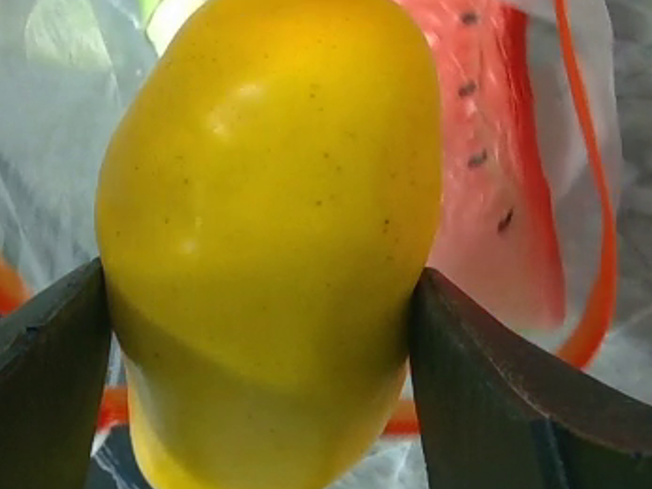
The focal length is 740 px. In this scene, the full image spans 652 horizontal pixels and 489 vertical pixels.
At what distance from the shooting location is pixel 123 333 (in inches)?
5.15

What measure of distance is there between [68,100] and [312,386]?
368mm

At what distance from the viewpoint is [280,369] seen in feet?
0.399

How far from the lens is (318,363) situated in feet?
0.403

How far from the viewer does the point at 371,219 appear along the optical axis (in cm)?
11.4

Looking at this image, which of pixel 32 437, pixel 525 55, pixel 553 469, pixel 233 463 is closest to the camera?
pixel 553 469

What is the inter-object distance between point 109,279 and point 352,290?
43 millimetres

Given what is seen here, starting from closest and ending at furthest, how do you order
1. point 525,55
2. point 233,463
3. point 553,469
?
point 553,469
point 233,463
point 525,55

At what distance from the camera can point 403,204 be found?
0.386 ft

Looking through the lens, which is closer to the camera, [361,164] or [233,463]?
[361,164]

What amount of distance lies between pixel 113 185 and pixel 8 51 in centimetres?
41.5

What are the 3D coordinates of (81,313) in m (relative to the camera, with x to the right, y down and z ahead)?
(-0.042, 0.012, 0.124)

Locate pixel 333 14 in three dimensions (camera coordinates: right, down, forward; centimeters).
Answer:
(0.1, -3.5, 11.0)

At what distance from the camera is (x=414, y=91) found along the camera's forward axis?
0.115m

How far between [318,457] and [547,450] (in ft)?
0.231

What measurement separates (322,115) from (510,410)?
0.160 ft

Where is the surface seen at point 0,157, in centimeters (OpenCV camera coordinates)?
(-22.2, -5.9, 48.9)

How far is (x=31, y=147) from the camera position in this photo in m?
0.468

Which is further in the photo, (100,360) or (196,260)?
(100,360)

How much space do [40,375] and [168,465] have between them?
0.045 meters

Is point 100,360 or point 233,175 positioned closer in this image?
point 233,175

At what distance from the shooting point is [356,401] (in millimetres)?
132

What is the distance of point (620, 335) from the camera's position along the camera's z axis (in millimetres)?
264
